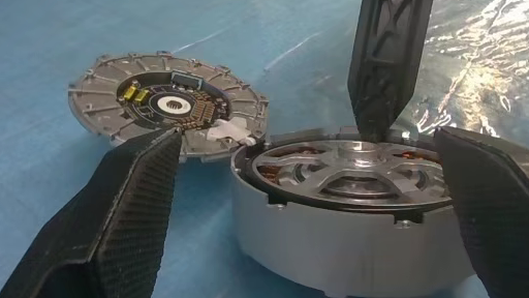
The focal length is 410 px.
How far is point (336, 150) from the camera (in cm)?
16.1
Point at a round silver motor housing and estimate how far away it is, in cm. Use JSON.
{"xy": [381, 255], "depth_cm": 11.2}
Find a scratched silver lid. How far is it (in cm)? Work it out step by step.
Pixel: (131, 95)
Edge pixels: (71, 83), (265, 126)
Size in the image = √((265 − 71)² + (126 − 83)²) = 199 px
True size ≈ 8.7 cm
Depth = focal length × true size / size in the image = 410 × 8.7 / 199 = 17.9 cm
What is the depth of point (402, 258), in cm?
11.2
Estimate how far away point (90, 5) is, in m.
0.358
